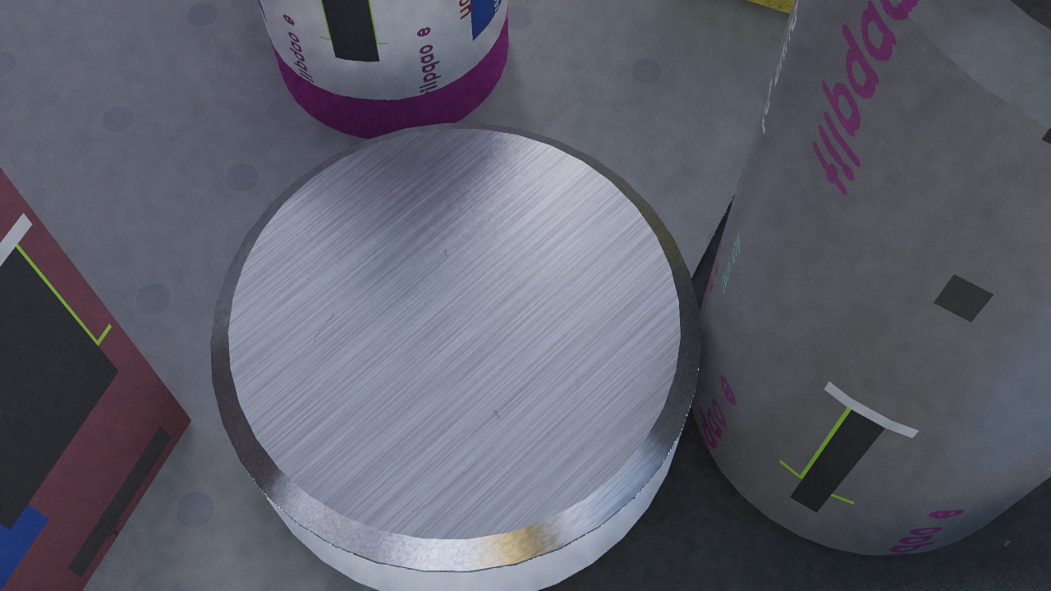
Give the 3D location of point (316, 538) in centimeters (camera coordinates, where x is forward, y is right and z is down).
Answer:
(19.2, -3.4, 4.0)

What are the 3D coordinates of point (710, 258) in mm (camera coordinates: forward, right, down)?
(246, 39, -8)

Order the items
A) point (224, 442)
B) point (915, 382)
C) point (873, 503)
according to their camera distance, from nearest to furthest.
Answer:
point (915, 382), point (873, 503), point (224, 442)

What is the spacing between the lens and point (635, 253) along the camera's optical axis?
206 mm

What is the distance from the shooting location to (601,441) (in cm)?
19.1

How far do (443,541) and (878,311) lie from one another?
0.08 metres

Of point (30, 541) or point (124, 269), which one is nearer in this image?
point (30, 541)

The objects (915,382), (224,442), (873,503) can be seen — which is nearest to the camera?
(915,382)

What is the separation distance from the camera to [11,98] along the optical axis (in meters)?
0.26

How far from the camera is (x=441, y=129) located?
21.7 cm

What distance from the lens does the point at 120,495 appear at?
0.21m

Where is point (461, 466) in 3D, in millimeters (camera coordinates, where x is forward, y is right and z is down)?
(189, -10, 28)

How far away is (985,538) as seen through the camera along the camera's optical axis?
0.723 feet

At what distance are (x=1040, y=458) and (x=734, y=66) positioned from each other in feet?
0.42

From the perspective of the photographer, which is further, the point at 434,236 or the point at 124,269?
the point at 124,269

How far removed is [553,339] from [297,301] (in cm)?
4.5

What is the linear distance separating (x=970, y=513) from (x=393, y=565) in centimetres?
9.3

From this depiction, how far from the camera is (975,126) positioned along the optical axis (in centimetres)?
10.7

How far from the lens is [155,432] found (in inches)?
8.50

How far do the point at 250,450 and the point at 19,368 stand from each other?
0.04m

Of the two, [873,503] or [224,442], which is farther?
[224,442]

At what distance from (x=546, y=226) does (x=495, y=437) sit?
0.04 metres

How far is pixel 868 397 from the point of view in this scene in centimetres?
15.8
